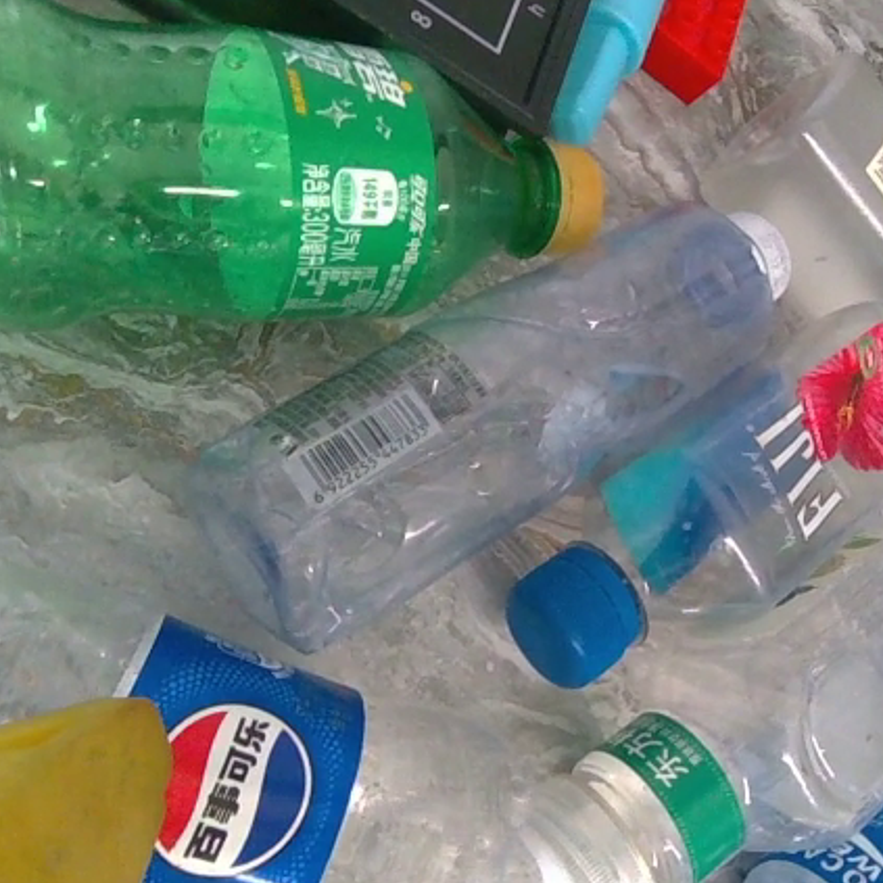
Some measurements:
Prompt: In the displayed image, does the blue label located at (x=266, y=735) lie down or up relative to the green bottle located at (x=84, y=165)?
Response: Down.

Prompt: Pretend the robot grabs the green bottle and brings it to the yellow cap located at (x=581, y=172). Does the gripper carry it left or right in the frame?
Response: Right.

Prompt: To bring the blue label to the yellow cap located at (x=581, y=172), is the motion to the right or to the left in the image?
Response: Right.

